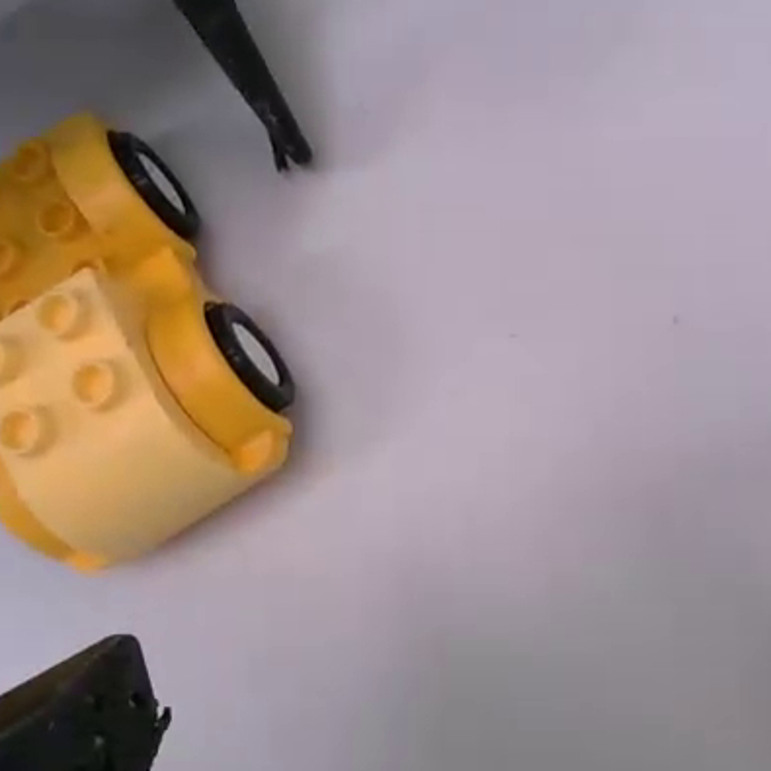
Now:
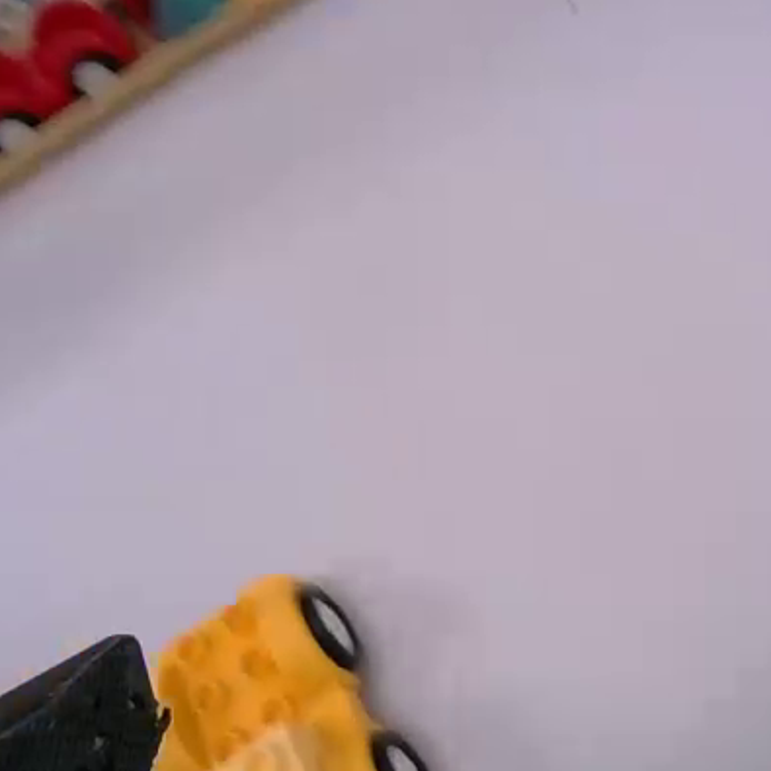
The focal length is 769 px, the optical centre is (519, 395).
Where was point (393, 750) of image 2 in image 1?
[236, 326]
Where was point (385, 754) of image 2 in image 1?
[226, 327]
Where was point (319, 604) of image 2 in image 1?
[140, 157]
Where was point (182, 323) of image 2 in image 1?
out of view
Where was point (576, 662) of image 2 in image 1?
[462, 246]
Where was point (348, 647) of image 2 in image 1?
[178, 206]
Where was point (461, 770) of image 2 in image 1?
[320, 359]
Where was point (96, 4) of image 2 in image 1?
out of view
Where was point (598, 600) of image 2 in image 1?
[492, 179]
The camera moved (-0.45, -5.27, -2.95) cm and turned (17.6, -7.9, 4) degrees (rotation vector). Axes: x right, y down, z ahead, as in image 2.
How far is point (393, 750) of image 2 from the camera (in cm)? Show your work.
In image 1: (236, 326)
Lens distortion: small
Without the rotation = (236, 326) rotated by (-17.6, 7.9, -4) degrees = (351, 579)
Shift in y = 579 - 750 = -171 px
Pixels from centre = 579 - 395 = 184 px
Depth = (focal length * move down - pixels from centre * move ahead) / shift = (769 * (-5.27) - 184 * (-2.95)) / (-171) = (-4052.63 - (-542.8)) / (-171) = -3509.83 / (-171) = 20.5 cm
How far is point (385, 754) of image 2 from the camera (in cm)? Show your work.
In image 1: (226, 327)
Lens distortion: small
Without the rotation = (226, 327) rotated by (-17.6, 7.9, -4) degrees = (342, 581)
Shift in y = 581 - 754 = -173 px
Pixels from centre = 581 - 395 = 186 px
Depth = (focal length * move down - pixels from centre * move ahead) / shift = (769 * (-5.27) - 186 * (-2.95)) / (-173) = (-4052.63 - (-548.7)) / (-173) = -3503.93 / (-173) = 20.3 cm
